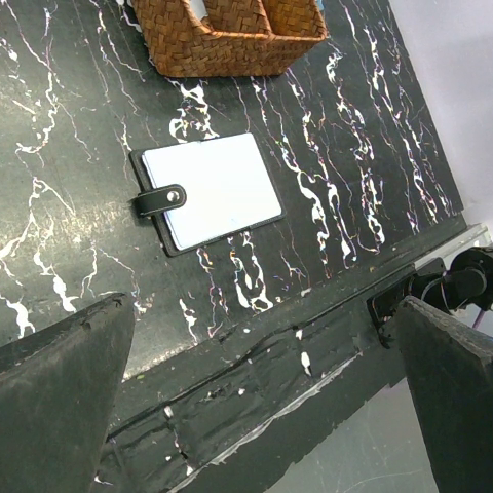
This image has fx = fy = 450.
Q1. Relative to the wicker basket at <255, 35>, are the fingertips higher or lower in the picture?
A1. Lower.

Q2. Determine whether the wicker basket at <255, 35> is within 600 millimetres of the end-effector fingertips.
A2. Yep.

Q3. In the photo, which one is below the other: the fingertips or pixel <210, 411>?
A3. Pixel <210, 411>.

